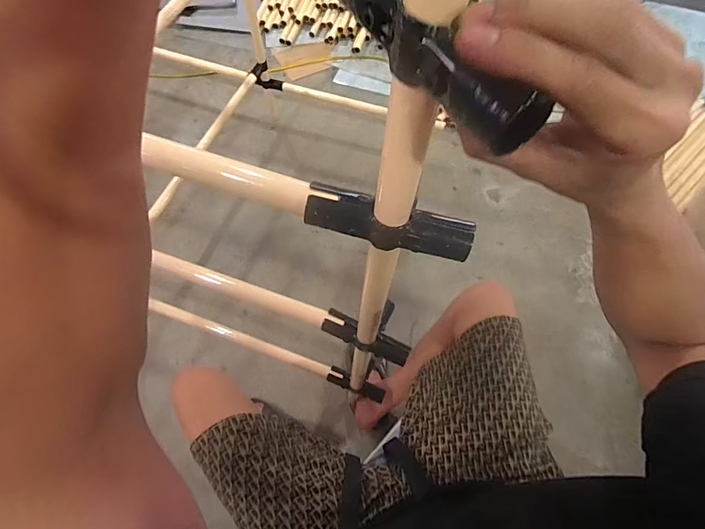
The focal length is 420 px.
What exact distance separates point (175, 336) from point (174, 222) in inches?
14.48

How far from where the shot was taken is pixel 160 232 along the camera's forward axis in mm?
1270

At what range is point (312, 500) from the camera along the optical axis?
0.558m

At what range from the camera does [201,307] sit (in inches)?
46.67

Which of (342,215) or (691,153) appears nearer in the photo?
(342,215)

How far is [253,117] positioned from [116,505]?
4.767 feet

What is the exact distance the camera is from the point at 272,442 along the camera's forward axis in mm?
598

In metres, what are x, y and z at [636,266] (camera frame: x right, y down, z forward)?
(0.203, 0.001, 0.298)

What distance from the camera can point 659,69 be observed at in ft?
0.527

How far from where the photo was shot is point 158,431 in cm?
106.5

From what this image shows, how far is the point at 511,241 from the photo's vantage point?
4.031ft

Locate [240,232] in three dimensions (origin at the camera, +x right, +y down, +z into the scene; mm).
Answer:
(-341, -97, 1277)

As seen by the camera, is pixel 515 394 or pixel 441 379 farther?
pixel 441 379

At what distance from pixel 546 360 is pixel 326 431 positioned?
2.035ft

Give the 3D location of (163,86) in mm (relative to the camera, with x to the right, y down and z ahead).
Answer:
(-725, -685, 1604)

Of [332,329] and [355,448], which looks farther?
[355,448]

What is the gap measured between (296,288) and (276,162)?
469mm

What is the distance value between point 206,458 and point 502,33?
618 mm

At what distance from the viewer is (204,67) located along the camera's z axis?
142.6 cm

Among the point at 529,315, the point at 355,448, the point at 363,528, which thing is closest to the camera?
the point at 363,528

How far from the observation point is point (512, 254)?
1225 millimetres

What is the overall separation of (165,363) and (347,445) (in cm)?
51.9

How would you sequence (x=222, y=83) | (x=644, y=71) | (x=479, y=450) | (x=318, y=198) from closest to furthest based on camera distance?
1. (x=644, y=71)
2. (x=318, y=198)
3. (x=479, y=450)
4. (x=222, y=83)
